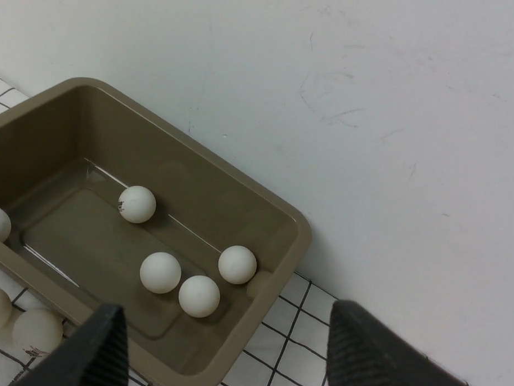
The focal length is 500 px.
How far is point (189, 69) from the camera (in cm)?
49.0
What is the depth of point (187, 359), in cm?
47.1
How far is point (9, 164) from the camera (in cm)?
49.7
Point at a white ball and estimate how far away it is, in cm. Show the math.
Position in the image: (198, 289)
Endpoints: (199, 275), (199, 317)
Size in the image = 317 - 275 = 42 px
Physical size ≈ 3.9 cm
Distance from the camera = focal length · physical size / size in the image = 500 · 3.9 / 42 = 46.4 cm
